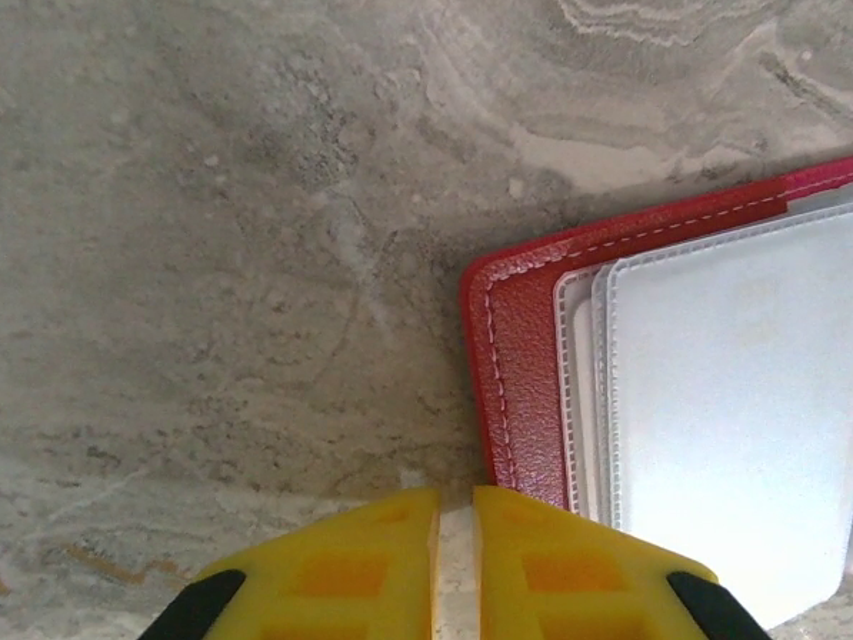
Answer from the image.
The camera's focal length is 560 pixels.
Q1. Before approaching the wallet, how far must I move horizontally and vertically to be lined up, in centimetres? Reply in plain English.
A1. Shift 3.8 cm right and 2.3 cm up.

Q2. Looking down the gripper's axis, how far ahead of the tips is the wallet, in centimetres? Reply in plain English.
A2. 1.3 cm from the fingertips.

